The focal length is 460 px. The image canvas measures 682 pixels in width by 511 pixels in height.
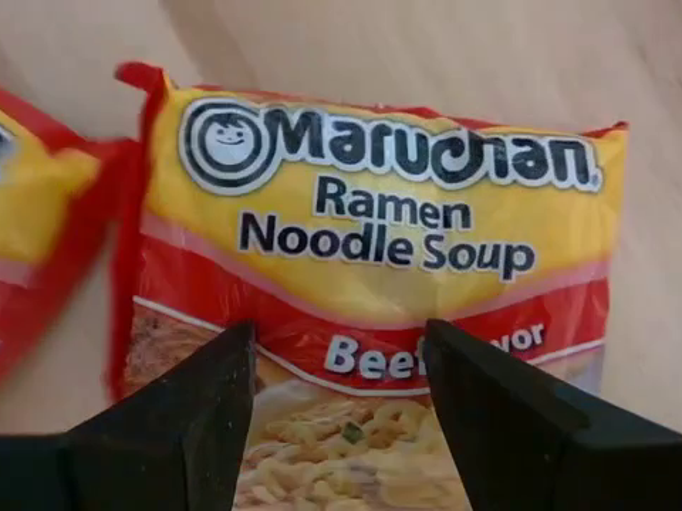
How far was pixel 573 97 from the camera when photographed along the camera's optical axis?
0.142 metres

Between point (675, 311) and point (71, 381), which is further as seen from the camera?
point (675, 311)

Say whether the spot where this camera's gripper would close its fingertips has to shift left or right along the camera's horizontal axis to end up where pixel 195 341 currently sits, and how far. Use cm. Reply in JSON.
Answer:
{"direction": "left", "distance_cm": 3.2}

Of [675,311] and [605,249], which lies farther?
[675,311]

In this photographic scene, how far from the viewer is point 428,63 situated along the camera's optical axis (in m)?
0.136

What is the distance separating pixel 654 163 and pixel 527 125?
41 millimetres

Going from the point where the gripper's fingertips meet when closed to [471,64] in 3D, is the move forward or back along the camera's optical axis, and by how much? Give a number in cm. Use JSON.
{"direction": "forward", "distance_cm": 2.8}

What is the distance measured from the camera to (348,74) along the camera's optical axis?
0.439 ft

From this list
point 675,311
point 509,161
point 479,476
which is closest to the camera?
point 479,476

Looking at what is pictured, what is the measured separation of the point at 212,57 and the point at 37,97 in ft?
0.169

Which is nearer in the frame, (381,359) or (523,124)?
(381,359)

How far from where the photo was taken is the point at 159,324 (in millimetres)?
95

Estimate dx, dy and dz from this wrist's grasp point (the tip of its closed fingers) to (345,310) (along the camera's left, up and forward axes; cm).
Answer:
(0.0, 0.8, -1.2)

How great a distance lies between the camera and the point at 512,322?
10.7cm

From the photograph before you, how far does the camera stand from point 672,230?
148 mm

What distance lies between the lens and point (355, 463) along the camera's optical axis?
0.102 metres

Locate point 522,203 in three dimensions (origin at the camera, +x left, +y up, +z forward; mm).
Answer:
(-40, 11, 105)

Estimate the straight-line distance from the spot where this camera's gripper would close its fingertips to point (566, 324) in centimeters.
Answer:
5.1

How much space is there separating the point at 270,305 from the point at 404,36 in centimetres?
9.1

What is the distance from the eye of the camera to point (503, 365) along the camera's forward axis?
0.082 metres

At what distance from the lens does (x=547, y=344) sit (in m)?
0.110

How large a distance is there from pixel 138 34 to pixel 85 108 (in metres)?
0.026

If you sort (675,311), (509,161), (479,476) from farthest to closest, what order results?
1. (675,311)
2. (509,161)
3. (479,476)

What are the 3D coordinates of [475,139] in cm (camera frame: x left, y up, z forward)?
(-3.0, 2.6, 10.7)

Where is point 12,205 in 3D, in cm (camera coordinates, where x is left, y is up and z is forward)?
(7.4, 1.1, 9.6)

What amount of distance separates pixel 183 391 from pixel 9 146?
7.2 centimetres

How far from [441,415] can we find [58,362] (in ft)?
0.349
